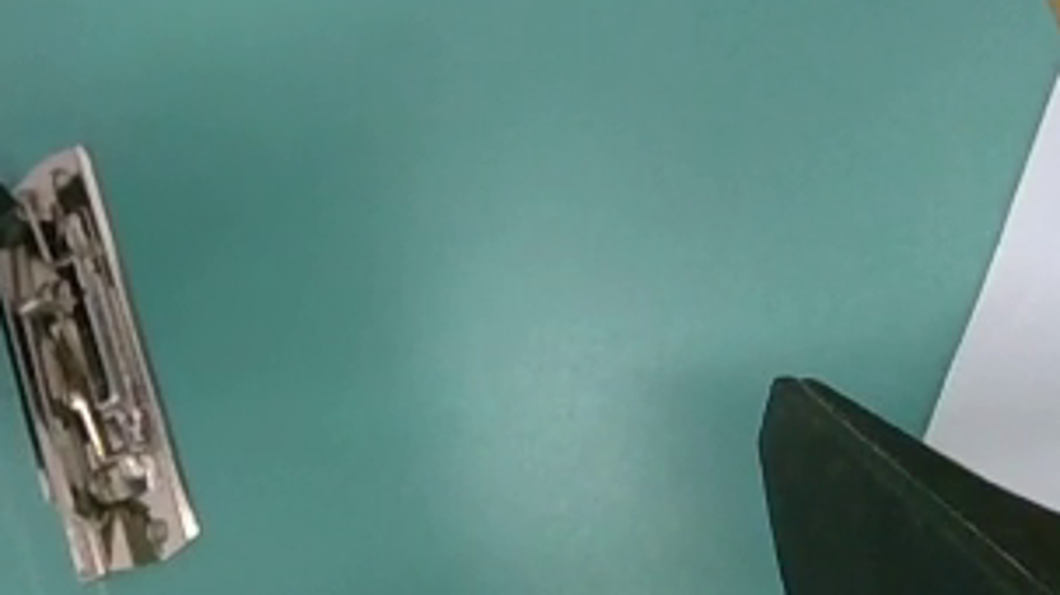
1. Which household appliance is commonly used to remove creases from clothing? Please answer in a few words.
A clothes iron
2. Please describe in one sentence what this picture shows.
The picture shows a green surface with a shiny metal clip mechanism at the left, part of a white sheet at the right, and a dark gripper finger extending in from the lower right.
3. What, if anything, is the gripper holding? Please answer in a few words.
Nothing visible
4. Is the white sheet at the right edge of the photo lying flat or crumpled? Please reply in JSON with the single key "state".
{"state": "flat"}
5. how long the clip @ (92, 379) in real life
4 inches
